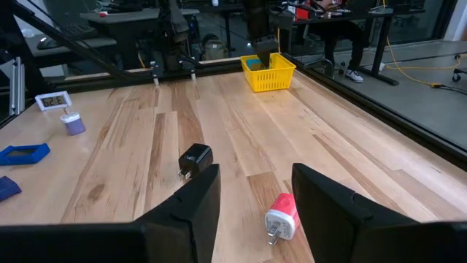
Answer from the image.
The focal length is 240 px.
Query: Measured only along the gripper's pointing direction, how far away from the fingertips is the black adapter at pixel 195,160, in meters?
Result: 0.181 m.
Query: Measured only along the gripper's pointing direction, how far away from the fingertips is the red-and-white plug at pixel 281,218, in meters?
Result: 0.082 m.
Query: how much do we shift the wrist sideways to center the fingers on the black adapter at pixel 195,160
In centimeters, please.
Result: 6.6 cm left.
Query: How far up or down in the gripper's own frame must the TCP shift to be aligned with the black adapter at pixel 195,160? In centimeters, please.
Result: 8.7 cm down.
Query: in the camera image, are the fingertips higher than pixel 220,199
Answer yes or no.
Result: Yes.
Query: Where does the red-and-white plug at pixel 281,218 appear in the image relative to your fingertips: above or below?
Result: Below.
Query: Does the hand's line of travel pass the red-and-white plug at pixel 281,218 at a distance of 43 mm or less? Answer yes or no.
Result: No.
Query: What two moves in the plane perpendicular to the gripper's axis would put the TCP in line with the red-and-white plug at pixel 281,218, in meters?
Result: 0.031 m right / 0.098 m down.
